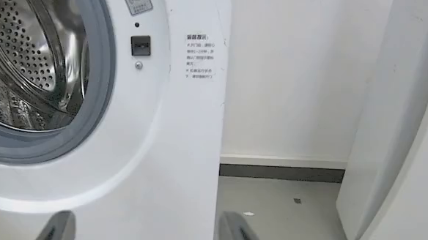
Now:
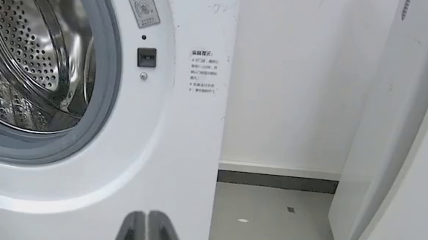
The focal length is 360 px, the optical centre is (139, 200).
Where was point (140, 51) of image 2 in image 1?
[134, 39]
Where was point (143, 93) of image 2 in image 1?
[139, 83]
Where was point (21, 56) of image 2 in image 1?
[17, 58]
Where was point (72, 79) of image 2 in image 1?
[70, 79]
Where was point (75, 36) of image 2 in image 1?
[70, 34]
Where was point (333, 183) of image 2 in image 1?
[339, 172]
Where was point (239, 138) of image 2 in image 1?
[240, 130]
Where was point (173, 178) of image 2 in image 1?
[174, 169]
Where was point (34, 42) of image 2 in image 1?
[30, 43]
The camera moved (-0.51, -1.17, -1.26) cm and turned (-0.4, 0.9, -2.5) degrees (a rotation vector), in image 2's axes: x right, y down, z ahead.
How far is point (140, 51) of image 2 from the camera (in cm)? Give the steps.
Match in image 1: (134, 39)
Lens distortion: small
Corrected for the turn = (134, 39) rotated by (0.4, -0.9, 2.5) degrees = (135, 36)
Disparity in y = 36 - 51 = -15 px
Pixels from centre = 36 - 200 = -164 px
Depth = (focal length * move down - pixels from centre * move ahead) / disparity = (360 * (-1.17) - (-164) * (-1.26)) / (-15) = (-421.2 - 206.64) / (-15) = -627.84 / (-15) = 41.9 cm
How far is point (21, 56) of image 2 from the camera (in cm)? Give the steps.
Match in image 1: (17, 58)
Lens distortion: small
Corrected for the turn = (17, 58) rotated by (0.4, -0.9, 2.5) degrees = (17, 49)
Disparity in y = 49 - 56 = -7 px, too small to triangulate
Estimated depth ≈ 84.2 cm
